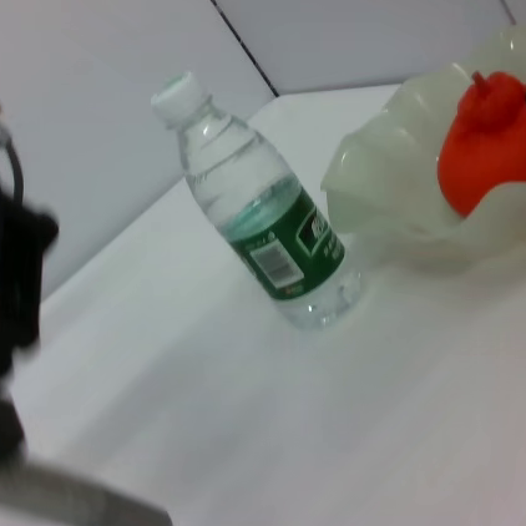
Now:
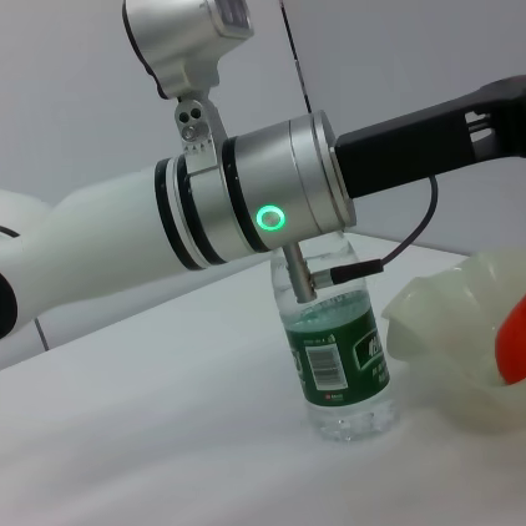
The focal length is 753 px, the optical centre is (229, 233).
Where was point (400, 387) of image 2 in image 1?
[359, 253]
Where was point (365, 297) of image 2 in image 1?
[293, 180]
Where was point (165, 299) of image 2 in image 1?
[125, 225]
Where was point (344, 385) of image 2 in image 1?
[300, 275]
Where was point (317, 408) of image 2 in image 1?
[283, 304]
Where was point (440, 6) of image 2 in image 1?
out of view
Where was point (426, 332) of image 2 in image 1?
[369, 189]
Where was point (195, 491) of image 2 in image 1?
[193, 421]
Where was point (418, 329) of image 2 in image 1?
[360, 190]
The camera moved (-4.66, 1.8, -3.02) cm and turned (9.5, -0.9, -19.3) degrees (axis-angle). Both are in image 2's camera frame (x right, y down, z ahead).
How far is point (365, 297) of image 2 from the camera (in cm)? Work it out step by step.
In image 1: (293, 180)
Lens distortion: small
With the camera's turn undone = (293, 180) rotated by (-9.5, 0.9, 19.3) degrees = (298, 329)
Disparity in x = 298 − 365 = -67 px
Pixels from centre = 298 − 229 = 69 px
Depth = (focal length × move right − pixels from centre × move ahead) ÷ disparity = (753 × (-4.66) − 69 × (-3.02)) ÷ (-67) = (-3508.98 − (-208.38)) ÷ (-67) = -3300.6 ÷ (-67) = 49.3 cm
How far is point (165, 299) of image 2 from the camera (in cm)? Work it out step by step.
In image 1: (125, 225)
Lens distortion: small
With the camera's turn undone = (125, 225) rotated by (-9.5, 0.9, 19.3) degrees = (124, 316)
Disparity in x = 124 − 165 = -41 px
Pixels from centre = 124 − 229 = -105 px
Depth = (focal length × move right − pixels from centre × move ahead) ÷ disparity = (753 × (-4.66) − (-105) × (-3.02)) ÷ (-41) = (-3508.98 − 317.1) ÷ (-41) = -3826.08 ÷ (-41) = 93.3 cm
